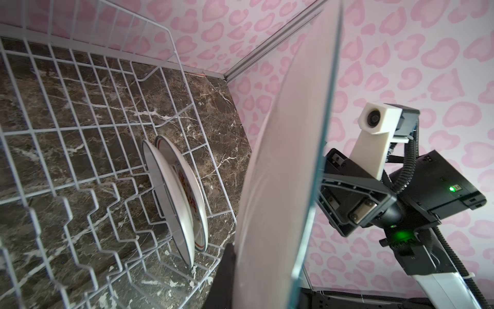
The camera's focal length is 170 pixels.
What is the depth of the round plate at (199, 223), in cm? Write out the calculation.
Actual span ~ 15.5 cm
Edge pixels: (166, 138), (207, 242)
Apparent span = sqrt((207 - 166)**2 + (242 - 138)**2) = 112 px
Distance from the camera = focal length * actual span / apparent span = 170 * 15.5 / 112 = 23.5 cm
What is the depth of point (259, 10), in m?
0.500
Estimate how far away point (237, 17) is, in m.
0.489
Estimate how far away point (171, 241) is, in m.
0.366
